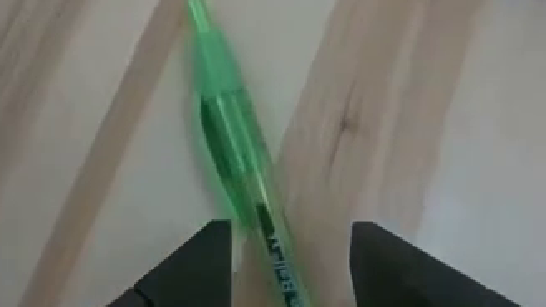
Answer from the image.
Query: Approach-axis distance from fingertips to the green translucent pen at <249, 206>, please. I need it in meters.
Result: 0.02m
